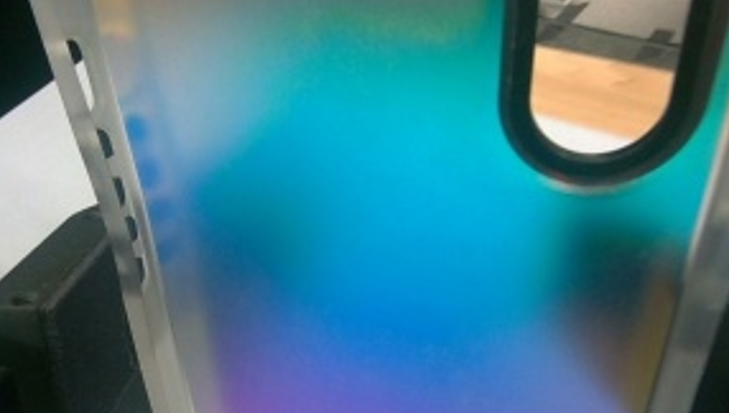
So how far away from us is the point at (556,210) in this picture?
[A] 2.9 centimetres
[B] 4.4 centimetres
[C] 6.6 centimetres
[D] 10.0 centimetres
[C] 6.6 centimetres
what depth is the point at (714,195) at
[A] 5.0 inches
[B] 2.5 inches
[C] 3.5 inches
[B] 2.5 inches
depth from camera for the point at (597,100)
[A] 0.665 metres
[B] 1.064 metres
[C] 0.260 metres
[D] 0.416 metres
[D] 0.416 metres
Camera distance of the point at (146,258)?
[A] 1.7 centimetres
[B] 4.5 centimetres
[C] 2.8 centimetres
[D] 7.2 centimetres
[D] 7.2 centimetres
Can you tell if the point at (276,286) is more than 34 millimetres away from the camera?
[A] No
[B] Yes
[B] Yes
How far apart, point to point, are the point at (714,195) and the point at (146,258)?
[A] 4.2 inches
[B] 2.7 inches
[B] 2.7 inches
